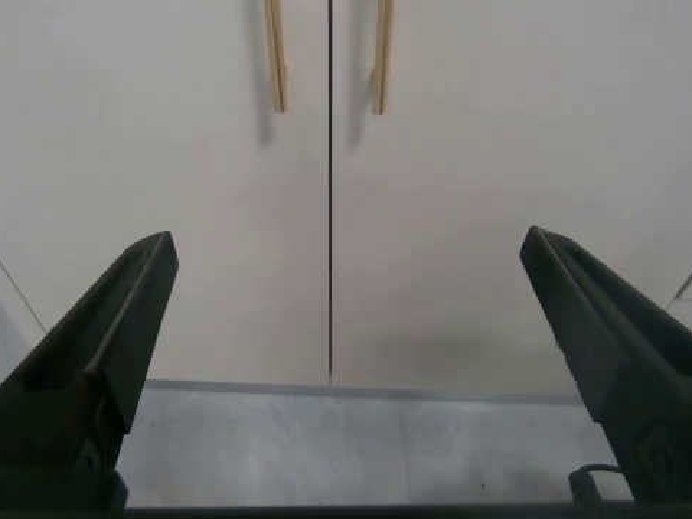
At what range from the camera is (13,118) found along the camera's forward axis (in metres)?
0.40

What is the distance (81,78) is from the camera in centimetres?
37.7

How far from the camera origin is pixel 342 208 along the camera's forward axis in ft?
1.58

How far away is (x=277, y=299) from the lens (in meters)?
0.58

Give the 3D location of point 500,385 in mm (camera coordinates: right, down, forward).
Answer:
(237, 195, 734)

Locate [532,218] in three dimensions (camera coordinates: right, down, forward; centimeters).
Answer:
(19.1, -4.2, 49.5)

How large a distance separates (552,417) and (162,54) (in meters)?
0.82

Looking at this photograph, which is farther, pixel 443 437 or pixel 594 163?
pixel 443 437

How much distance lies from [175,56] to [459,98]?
0.24 m

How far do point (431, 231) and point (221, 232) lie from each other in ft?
0.74

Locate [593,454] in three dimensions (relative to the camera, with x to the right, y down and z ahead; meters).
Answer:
(0.409, 0.325, 0.793)

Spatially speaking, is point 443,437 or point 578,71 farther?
point 443,437

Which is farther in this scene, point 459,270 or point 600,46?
point 459,270

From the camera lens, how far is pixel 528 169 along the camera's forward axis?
454mm

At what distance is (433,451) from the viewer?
0.79 meters

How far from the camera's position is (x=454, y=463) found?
0.77 metres

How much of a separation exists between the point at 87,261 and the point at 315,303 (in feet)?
0.90

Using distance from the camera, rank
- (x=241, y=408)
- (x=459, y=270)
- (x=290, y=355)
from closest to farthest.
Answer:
1. (x=459, y=270)
2. (x=290, y=355)
3. (x=241, y=408)

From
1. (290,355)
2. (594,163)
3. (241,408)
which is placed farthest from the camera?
(241,408)

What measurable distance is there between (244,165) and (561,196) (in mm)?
313

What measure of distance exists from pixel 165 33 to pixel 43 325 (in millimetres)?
452

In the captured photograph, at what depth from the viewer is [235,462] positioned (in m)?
0.76

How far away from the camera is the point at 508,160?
446 mm
